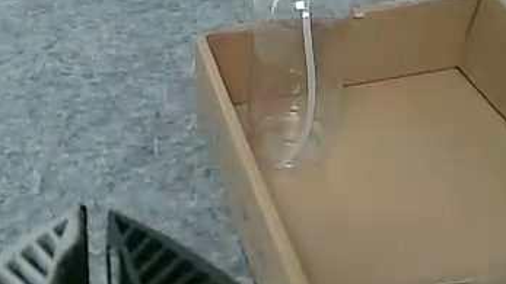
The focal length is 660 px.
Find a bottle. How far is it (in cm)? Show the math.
Pixel: (302, 3)
Endpoints: (254, 0), (351, 10)
Span in pixels = sqrt((351 - 254)^2 + (10 - 0)^2) = 98 px
Real span: about 4.9 cm
Distance from the camera = focal length * real span / span in pixels = 660 * 4.9 / 98 = 33.0 cm
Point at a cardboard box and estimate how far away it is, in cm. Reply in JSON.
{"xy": [461, 213], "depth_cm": 35.9}
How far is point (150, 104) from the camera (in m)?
0.448
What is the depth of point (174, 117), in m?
0.438
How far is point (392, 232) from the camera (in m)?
0.354
